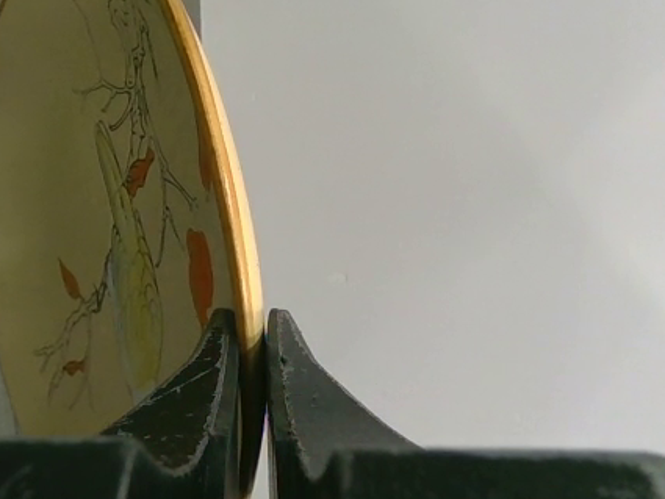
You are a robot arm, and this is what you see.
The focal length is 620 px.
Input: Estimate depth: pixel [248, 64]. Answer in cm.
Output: 68.2 centimeters from the camera.
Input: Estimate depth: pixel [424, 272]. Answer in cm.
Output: 70.4 centimeters from the camera.
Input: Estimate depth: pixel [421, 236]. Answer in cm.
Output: 69.4 centimeters from the camera.
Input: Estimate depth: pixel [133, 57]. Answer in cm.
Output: 17.8 centimeters from the camera.
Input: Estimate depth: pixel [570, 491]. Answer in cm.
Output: 3.4 centimeters from the camera.
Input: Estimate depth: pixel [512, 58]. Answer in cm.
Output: 62.7 centimeters from the camera.
